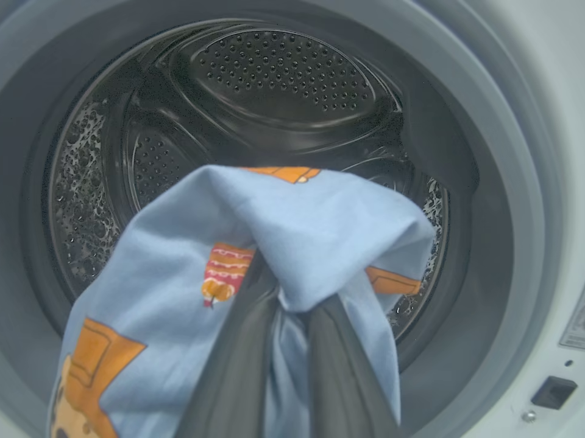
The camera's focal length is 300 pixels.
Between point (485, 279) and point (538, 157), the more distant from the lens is point (485, 279).
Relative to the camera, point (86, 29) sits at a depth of 119 mm.
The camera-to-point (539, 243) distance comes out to 144 mm.
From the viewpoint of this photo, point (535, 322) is 164 mm away.
